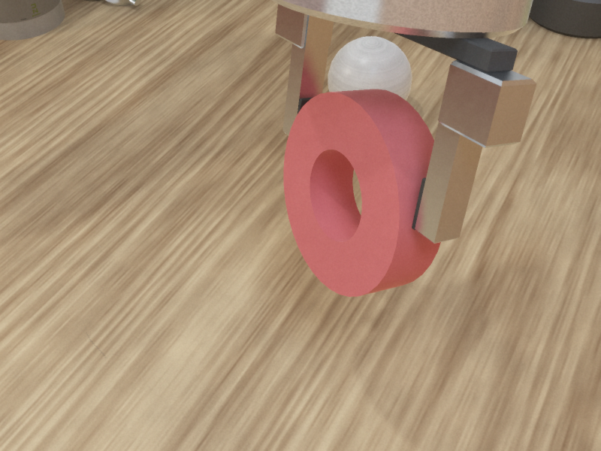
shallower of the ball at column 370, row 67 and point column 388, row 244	point column 388, row 244
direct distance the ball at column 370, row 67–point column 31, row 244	22.6 cm
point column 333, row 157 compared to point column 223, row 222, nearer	point column 333, row 157
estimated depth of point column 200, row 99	49.3 cm
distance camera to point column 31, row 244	39.3 cm
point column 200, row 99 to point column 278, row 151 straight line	8.3 cm
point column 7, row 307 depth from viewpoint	36.1 cm
